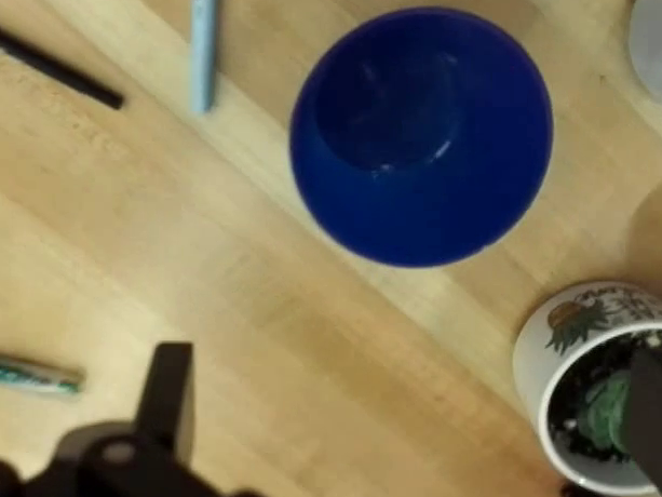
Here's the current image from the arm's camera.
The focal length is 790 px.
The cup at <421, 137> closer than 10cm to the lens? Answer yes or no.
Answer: No.
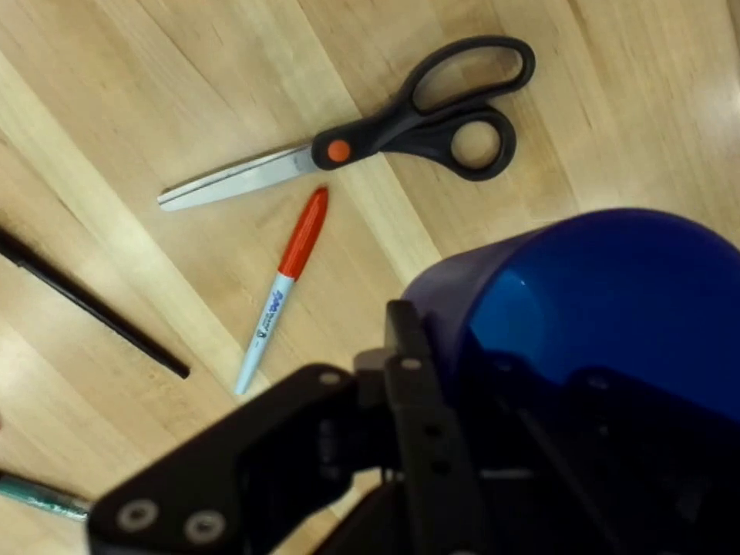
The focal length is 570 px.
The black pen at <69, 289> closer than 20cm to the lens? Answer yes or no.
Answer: No.
